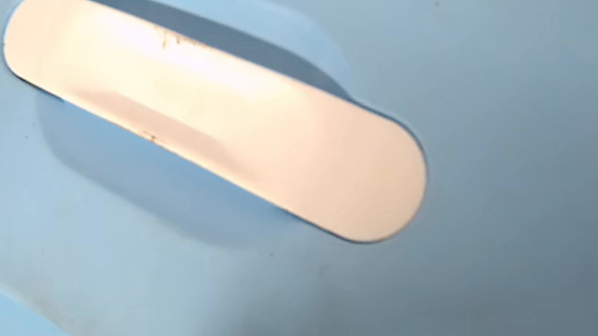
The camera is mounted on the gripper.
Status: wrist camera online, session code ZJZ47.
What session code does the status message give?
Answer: The session code is ZJZ47.
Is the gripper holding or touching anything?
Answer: No gripper fingers can be seen in the photo, so I can't tell whether it is holding or touching anything.
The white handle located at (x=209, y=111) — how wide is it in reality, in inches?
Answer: approx. 1.0 in
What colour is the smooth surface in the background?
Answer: It is light blue.
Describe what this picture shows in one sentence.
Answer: A close-up of a long, pale bar with rounded ends, possibly a handle, set across a recessed area in a smooth light blue surface.
